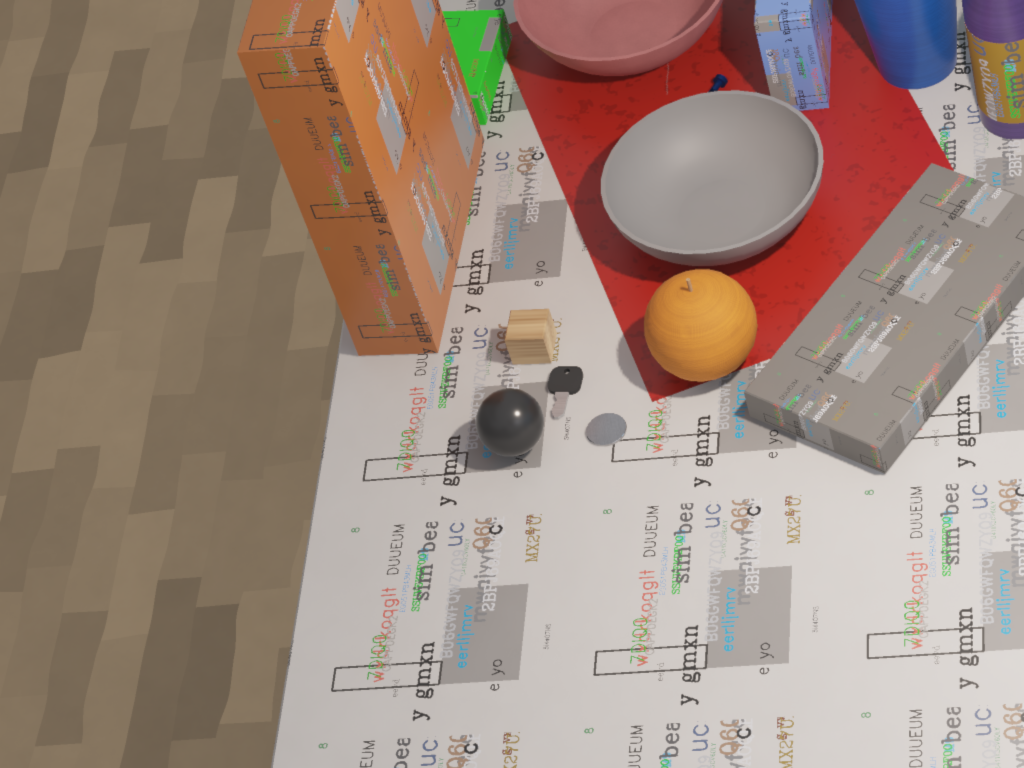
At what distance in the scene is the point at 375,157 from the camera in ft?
6.184

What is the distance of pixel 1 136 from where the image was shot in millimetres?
3619

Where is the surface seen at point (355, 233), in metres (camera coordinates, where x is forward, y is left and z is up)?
(1.921, 0.098, 0.094)

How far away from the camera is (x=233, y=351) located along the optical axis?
3.303 meters

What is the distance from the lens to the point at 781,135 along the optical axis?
2027 millimetres

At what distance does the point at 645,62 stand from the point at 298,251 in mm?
1342

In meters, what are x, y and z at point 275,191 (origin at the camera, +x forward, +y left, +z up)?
(3.451, 0.265, 0.216)

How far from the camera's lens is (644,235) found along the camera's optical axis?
200.7 cm

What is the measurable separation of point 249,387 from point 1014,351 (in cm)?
149.2

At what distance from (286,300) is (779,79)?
135.9cm

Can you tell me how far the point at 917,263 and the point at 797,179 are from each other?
4.91 inches

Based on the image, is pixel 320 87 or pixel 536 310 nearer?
pixel 320 87

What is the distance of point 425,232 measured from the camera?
6.497ft

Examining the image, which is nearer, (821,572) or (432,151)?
(821,572)

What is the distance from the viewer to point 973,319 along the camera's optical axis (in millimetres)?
1882

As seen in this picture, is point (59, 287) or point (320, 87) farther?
point (59, 287)

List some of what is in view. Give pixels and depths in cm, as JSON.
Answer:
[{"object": "bowl", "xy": [713, 177], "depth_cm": 204.1}, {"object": "box", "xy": [899, 321], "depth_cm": 189.5}]

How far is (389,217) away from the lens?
1.908m
